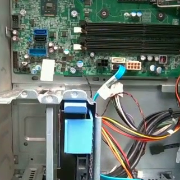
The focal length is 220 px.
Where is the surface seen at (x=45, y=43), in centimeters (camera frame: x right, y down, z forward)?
(-5.8, -5.9, 28.8)

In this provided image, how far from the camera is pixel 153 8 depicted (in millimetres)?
303

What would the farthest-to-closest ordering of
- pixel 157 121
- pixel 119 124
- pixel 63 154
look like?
pixel 157 121 > pixel 119 124 > pixel 63 154

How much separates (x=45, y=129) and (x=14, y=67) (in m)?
0.097

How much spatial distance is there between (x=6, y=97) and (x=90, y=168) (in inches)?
3.37

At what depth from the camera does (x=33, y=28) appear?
286 millimetres

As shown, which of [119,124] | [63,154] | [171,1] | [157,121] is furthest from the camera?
[171,1]

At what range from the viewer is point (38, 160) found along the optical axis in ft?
1.024

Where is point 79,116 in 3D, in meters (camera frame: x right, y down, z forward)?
(-0.008, 0.020, 0.162)

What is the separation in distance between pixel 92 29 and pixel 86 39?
1.6cm

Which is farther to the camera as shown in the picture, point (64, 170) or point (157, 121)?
point (157, 121)

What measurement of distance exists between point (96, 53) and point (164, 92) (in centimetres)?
11.4

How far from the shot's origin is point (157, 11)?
0.996 feet

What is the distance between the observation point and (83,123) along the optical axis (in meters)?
0.162

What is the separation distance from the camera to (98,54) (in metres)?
0.298

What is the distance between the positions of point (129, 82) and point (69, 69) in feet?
0.283

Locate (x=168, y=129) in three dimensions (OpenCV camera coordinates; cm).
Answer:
(9.8, 5.1, 28.4)

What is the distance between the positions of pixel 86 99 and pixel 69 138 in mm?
31

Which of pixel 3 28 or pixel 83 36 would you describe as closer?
pixel 3 28

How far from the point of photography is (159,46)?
0.991 ft

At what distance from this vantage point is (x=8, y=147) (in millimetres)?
270

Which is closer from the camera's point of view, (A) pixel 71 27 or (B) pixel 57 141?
(B) pixel 57 141

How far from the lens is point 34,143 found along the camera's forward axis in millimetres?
311
